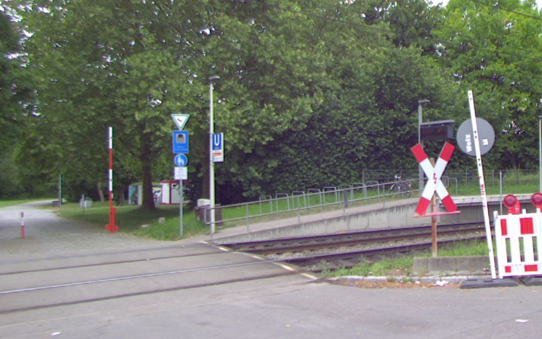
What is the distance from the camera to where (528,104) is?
41817 millimetres

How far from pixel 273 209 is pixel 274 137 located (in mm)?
6734

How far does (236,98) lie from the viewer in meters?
27.6

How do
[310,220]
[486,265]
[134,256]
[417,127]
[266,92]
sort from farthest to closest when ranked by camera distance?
[266,92] > [417,127] > [310,220] > [134,256] > [486,265]

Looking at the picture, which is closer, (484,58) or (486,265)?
(486,265)

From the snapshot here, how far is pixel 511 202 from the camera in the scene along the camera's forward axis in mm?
25845

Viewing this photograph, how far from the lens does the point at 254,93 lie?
28.6 meters

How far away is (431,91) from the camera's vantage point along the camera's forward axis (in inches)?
1159

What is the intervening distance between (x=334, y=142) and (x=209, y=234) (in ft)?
35.7

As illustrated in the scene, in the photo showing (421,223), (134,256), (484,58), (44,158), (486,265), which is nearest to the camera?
(486,265)

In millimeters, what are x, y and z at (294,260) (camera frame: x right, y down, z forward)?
(549, 2015, 13335)

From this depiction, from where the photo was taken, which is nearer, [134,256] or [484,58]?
[134,256]

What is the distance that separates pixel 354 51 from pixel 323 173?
785 cm

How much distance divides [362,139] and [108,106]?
12.4 meters

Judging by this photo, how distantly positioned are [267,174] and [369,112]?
582cm

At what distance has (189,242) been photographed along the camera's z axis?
16.5 meters

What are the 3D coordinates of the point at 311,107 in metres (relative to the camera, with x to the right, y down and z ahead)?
(1.92, -2.76, 26.90)

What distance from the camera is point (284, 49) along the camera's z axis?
89.1 feet

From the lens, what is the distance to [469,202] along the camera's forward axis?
23.4 metres

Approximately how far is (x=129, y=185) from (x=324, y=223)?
2487 inches

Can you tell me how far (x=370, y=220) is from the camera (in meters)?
21.4

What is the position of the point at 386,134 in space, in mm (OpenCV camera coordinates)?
(5878, -1715, 29039)
